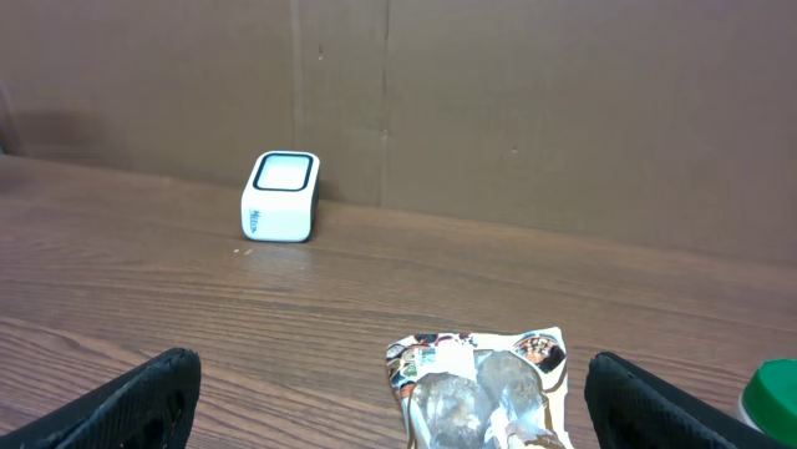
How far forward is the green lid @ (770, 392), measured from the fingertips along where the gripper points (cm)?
10.3 cm
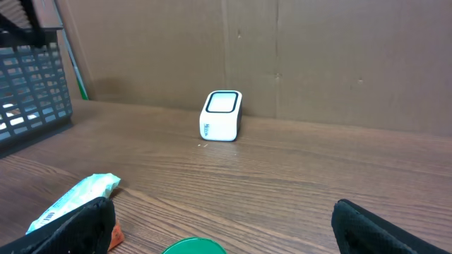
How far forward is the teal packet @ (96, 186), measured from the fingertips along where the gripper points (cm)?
22.4 cm
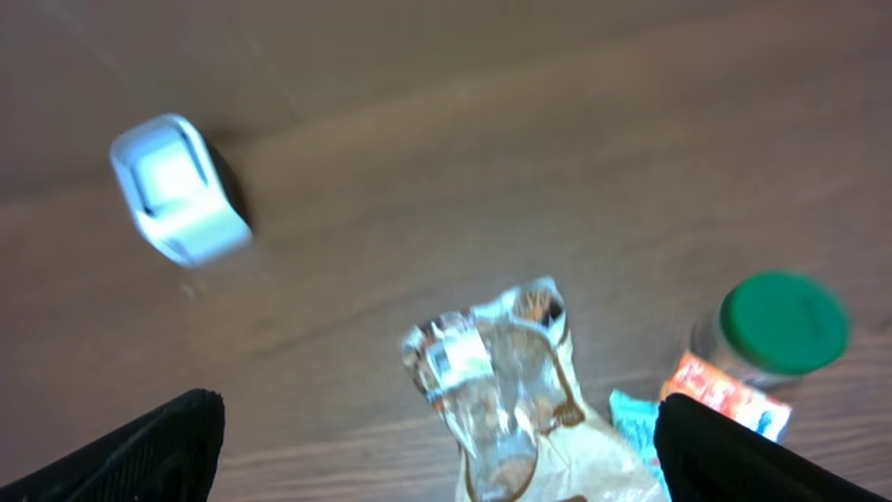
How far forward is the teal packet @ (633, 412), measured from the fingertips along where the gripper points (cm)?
17.8 cm
